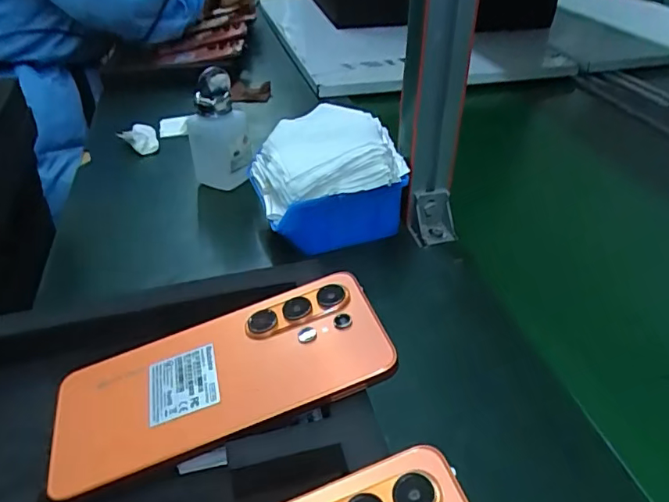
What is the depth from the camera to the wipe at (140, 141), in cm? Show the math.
Edge pixels: (116, 134), (157, 135)
Actual size across the line of sight ≈ 5.6 cm
Apparent size = √((157 − 116)² + (135 − 134)²) = 41 px
Focal length ≈ 530 px
Distance from the camera = focal length × actual size ÷ apparent size = 530 × 5.6 ÷ 41 = 72.4 cm
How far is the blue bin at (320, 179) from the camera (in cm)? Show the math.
Edge pixels: (250, 179), (409, 179)
Actual size across the line of sight ≈ 15.4 cm
Apparent size = 409 − 250 = 159 px
Distance from the camera = focal length × actual size ÷ apparent size = 530 × 15.4 ÷ 159 = 51.3 cm
